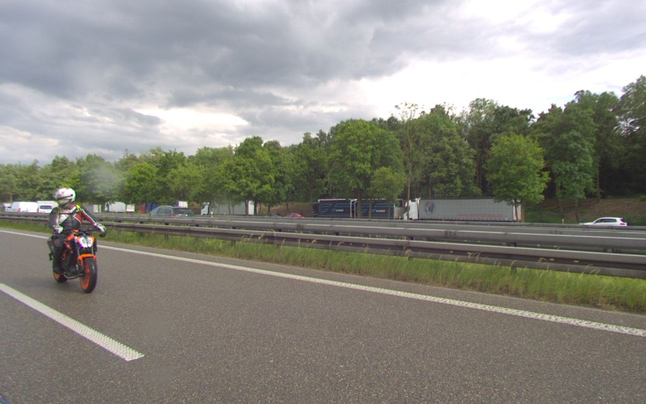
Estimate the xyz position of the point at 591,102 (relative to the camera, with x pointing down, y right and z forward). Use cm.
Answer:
(-1377, 3843, 5943)

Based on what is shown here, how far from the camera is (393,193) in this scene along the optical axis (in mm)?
41964

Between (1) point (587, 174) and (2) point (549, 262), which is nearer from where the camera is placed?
(2) point (549, 262)

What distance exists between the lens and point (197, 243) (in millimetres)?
12965

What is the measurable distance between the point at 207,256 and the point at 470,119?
244 feet

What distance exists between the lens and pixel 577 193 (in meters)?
53.8

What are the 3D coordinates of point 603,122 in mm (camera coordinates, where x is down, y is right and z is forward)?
(-11932, 43263, 64065)

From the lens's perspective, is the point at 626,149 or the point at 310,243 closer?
the point at 310,243

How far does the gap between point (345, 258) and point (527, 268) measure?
11.7 ft

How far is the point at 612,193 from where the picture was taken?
73.8 m

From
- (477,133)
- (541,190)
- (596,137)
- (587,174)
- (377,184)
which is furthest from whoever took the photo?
(477,133)

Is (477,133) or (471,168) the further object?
(477,133)

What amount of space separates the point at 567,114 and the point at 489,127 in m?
15.9

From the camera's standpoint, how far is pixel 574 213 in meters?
60.0

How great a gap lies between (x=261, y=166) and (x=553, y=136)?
1636 inches

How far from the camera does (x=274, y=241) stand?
10698 mm

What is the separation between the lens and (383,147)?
46985mm

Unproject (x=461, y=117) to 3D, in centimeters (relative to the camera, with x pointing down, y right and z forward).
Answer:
(-1536, 2591, 7877)

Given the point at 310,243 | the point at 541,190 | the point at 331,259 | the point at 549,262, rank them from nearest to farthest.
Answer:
the point at 549,262, the point at 331,259, the point at 310,243, the point at 541,190

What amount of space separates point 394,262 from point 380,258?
393 mm

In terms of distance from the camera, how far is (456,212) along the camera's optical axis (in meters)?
56.8

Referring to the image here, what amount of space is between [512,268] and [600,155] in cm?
7049

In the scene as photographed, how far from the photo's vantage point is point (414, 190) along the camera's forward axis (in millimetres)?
74486
